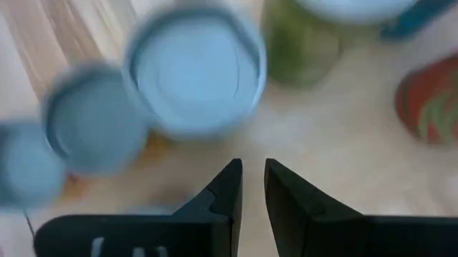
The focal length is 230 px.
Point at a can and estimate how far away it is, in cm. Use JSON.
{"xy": [195, 68], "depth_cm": 11.6}
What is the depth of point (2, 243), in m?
0.23
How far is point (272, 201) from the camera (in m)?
0.09
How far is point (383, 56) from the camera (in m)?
0.19
